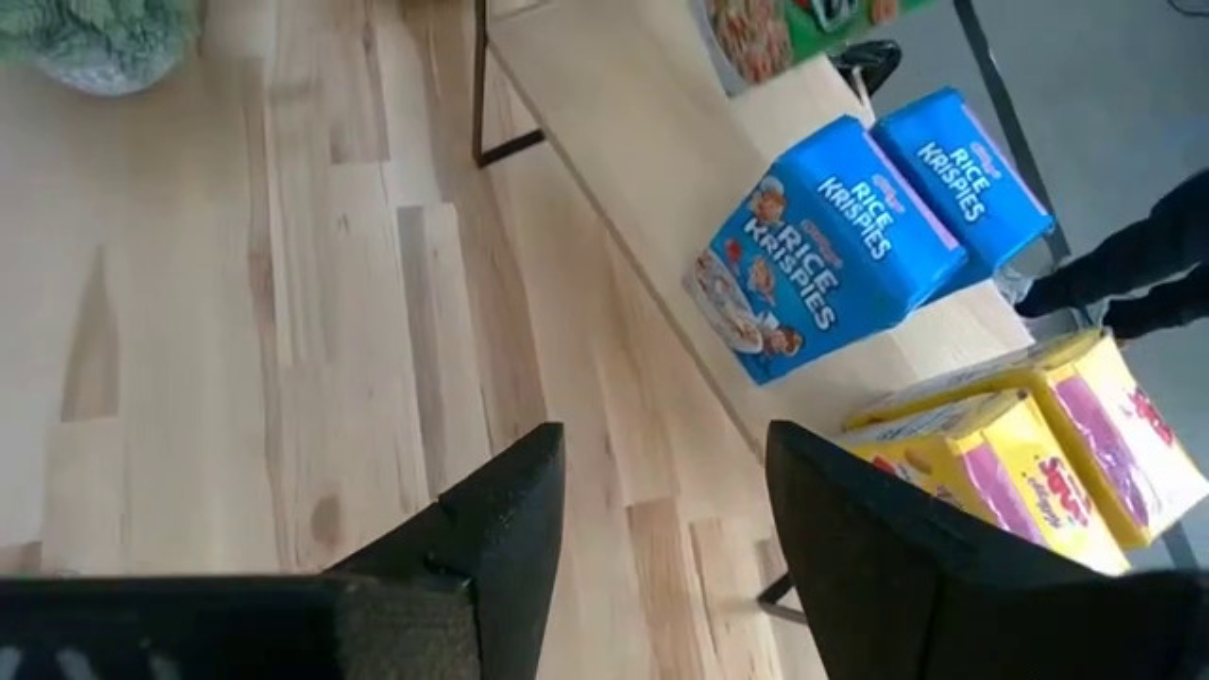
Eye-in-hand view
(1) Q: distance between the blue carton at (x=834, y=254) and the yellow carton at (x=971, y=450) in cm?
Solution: A string stretched from the blue carton at (x=834, y=254) to the yellow carton at (x=971, y=450) would measure 8.3 centimeters.
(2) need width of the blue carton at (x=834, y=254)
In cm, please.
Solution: A grasp on the blue carton at (x=834, y=254) requires a jaw opening of about 7.2 centimeters.
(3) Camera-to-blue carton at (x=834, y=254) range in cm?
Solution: From the lens, the blue carton at (x=834, y=254) is about 23.1 centimeters away.
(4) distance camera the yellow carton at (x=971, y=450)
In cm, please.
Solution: From the lens, the yellow carton at (x=971, y=450) is about 20.7 centimeters away.
